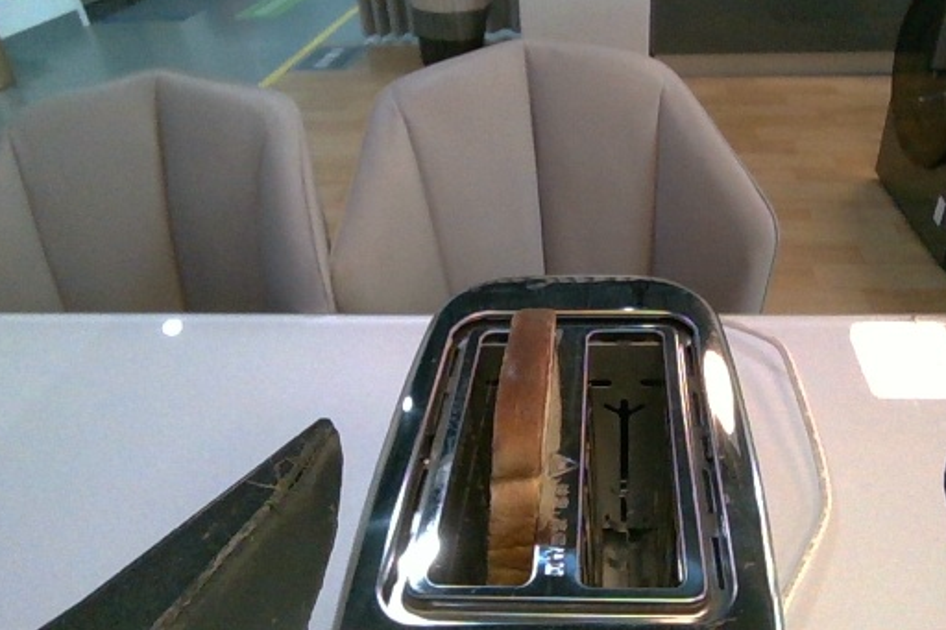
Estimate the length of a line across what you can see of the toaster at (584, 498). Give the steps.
Actual span ≈ 15.2 cm
Edge pixels: (368, 498), (762, 498)
Apparent span = 762 - 368 = 394 px
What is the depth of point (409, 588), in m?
0.250
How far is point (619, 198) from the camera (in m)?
0.889
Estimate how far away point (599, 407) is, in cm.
39.2
